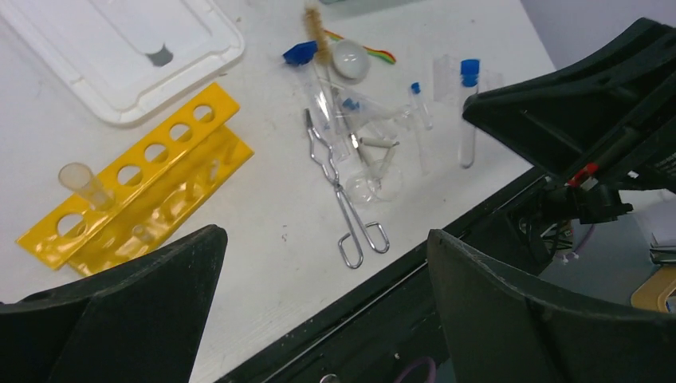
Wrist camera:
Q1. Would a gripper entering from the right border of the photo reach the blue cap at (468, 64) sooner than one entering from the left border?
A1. yes

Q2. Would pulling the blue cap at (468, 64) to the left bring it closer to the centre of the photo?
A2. yes

